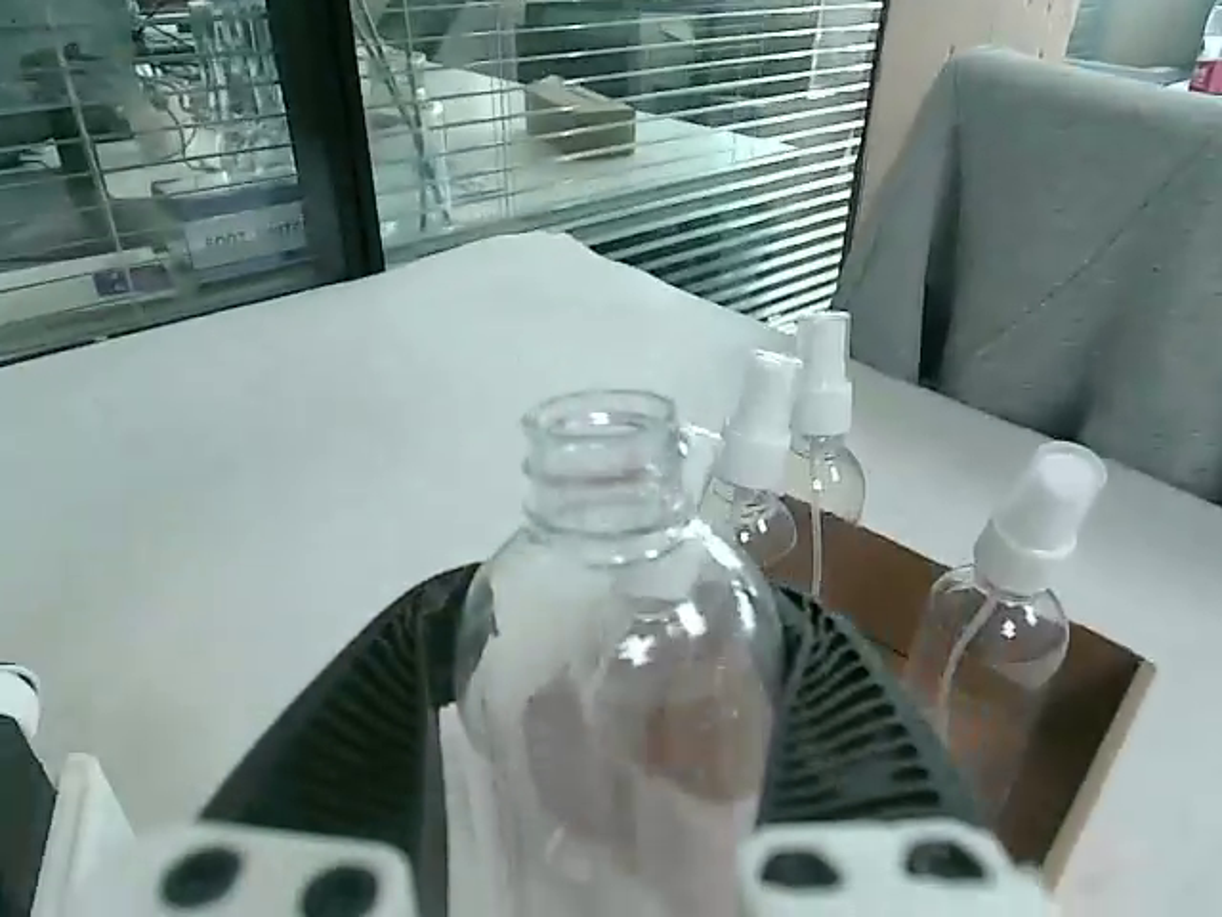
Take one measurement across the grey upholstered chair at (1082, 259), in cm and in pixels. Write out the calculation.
True size ≈ 23.0 cm
Endpoints: (1018, 423), (1152, 84)
Apparent size = √((1152 − 1018)² + (423 − 84)²) = 365 px
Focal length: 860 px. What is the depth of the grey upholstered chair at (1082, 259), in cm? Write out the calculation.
Distance = focal length × true size / apparent size = 860 × 23.0 / 365 = 54.2 cm
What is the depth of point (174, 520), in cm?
46.9
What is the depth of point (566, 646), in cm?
10.6
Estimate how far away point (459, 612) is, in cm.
11.9
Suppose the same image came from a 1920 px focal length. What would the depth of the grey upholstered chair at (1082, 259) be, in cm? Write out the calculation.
Distance = focal length × true size / apparent size = 1920 × 23.0 / 365 = 121.0 cm
